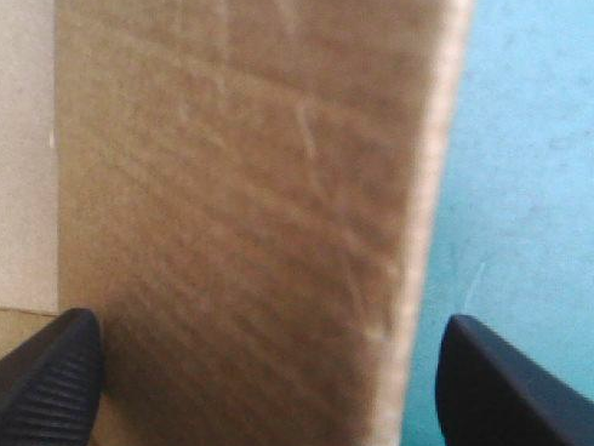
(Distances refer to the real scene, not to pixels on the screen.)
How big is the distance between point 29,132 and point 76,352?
0.296 feet

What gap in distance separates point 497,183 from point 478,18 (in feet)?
0.150

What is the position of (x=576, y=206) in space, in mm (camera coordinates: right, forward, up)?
(78, 174, 5)

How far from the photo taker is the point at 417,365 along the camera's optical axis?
186 mm

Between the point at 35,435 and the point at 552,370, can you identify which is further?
the point at 552,370

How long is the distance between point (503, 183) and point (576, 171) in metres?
0.019

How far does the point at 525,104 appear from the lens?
16.8 cm

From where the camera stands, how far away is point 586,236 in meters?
0.176

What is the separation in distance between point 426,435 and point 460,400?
0.280ft

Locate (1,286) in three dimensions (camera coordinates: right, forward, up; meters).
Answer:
(-0.090, 0.181, -0.020)

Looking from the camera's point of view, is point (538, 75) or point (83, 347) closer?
point (83, 347)

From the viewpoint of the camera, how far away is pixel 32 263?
0.586ft

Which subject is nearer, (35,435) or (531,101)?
(35,435)

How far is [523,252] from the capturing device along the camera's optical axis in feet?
0.582

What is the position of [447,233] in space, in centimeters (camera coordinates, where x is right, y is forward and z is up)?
(4.3, 17.7, -0.3)

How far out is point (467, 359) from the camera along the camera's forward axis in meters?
0.109

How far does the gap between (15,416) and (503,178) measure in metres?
0.138

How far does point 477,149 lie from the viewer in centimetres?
17.1

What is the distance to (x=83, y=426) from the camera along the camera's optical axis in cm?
11.2

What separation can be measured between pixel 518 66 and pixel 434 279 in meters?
0.064

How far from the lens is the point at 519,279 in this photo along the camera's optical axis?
0.179 meters
